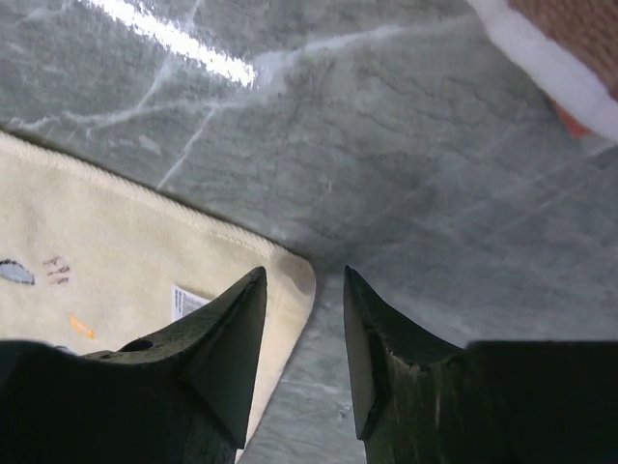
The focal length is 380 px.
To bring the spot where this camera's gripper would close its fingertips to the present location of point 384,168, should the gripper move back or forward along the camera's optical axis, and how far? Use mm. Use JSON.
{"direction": "back", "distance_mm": 22}

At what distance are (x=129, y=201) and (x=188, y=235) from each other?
0.091 ft

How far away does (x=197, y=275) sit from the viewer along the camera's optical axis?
176 millimetres

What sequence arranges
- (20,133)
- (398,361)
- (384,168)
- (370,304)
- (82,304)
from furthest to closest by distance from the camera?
(82,304) → (20,133) → (384,168) → (370,304) → (398,361)

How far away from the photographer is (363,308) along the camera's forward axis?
0.10m

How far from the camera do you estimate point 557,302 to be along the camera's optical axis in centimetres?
14.5

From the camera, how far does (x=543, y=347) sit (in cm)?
3.4

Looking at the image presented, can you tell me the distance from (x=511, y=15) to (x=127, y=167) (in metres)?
0.14

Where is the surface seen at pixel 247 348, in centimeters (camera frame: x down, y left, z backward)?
(3.5, 2.1, -11.3)

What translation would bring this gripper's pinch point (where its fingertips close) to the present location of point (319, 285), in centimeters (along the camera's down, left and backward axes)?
(0.6, -0.6, -1.5)

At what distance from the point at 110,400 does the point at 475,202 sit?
117mm

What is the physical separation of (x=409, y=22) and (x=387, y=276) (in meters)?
0.09

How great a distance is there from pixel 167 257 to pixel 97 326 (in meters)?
0.09

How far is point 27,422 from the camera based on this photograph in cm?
3.4

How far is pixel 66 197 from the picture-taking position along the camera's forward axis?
0.539 feet

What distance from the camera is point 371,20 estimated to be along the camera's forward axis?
4.03 inches

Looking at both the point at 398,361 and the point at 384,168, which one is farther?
the point at 384,168

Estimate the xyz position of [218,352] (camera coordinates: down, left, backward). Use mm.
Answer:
(27, 21, -82)

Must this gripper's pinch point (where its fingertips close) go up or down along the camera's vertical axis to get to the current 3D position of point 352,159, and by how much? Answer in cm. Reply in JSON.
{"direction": "up", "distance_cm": 4.2}

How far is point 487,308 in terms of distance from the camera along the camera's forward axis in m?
0.15

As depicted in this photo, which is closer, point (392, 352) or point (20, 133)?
point (392, 352)

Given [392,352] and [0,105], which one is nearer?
[392,352]

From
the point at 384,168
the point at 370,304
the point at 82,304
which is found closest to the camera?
the point at 370,304

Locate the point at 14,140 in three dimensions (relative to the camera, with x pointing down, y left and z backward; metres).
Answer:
(-0.036, 0.122, -0.152)

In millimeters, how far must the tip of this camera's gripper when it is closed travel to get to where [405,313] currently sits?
49

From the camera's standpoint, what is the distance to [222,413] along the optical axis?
85mm

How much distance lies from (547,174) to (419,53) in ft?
0.18
